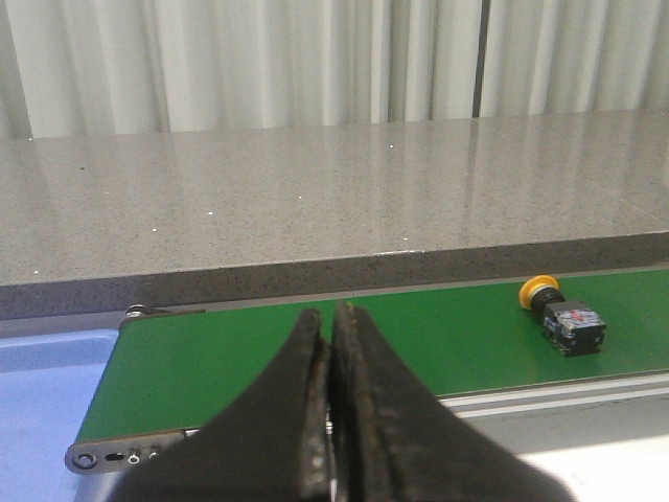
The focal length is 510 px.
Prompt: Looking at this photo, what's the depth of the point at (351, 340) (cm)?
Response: 10.1

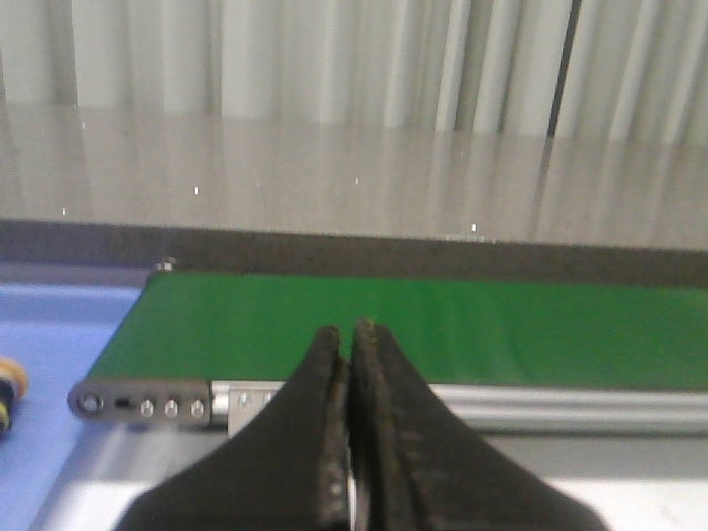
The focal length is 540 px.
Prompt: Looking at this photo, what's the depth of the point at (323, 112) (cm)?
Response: 110.7

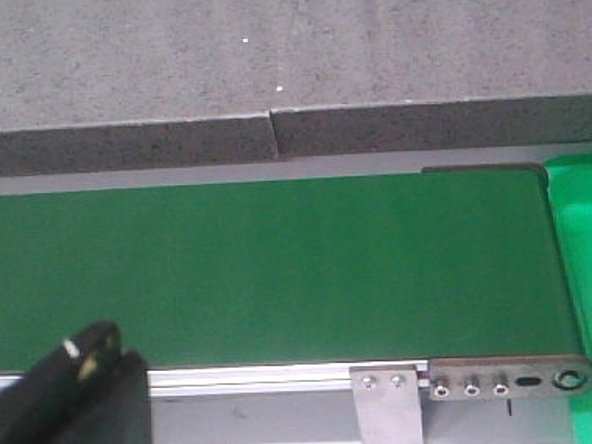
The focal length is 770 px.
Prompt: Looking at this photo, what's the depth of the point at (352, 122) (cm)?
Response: 52.6

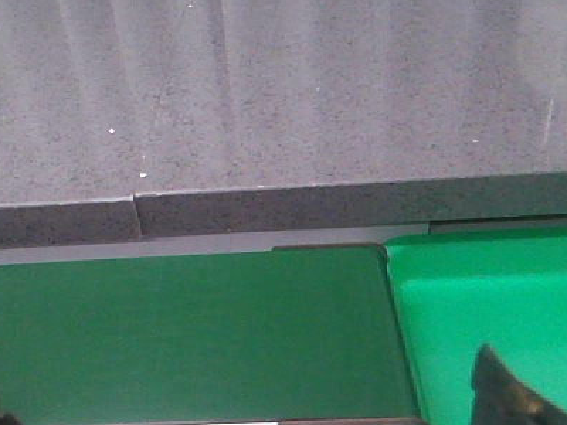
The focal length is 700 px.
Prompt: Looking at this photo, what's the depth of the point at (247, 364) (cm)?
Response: 41.1

